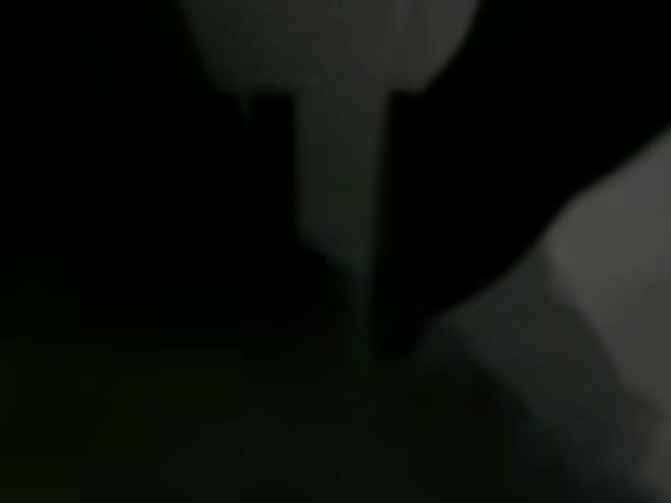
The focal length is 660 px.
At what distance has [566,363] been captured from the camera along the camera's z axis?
0.14m

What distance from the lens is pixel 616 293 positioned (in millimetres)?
139

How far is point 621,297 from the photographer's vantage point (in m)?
0.14

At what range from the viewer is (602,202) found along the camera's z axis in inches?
5.48

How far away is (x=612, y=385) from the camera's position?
0.454 ft

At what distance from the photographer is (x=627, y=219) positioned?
140 mm
